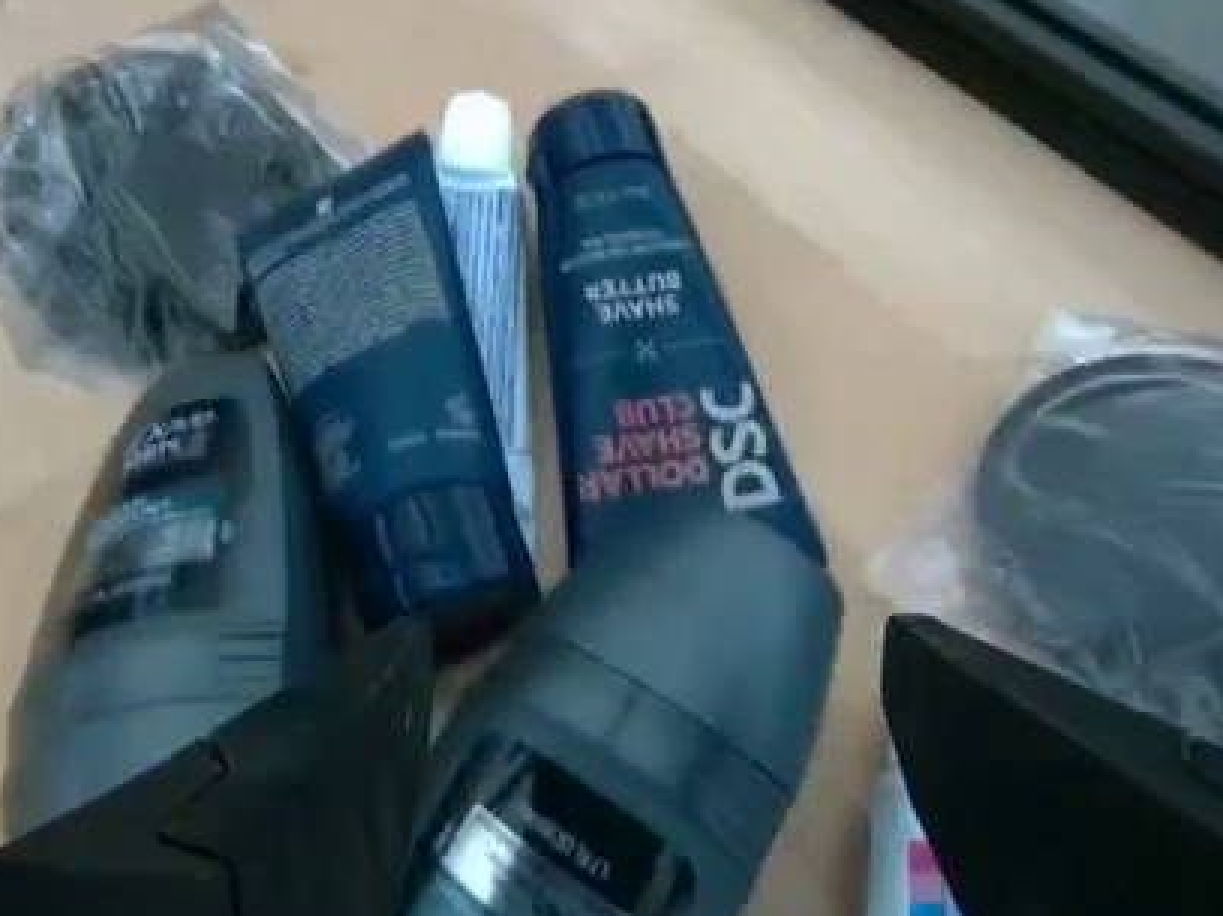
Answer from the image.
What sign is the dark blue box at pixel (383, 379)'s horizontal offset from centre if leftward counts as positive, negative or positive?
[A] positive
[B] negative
A
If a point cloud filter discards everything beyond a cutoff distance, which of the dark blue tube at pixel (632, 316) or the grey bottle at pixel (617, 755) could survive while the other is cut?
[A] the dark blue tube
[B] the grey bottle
B
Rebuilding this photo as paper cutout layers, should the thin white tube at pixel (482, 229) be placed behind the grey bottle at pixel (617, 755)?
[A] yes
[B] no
A
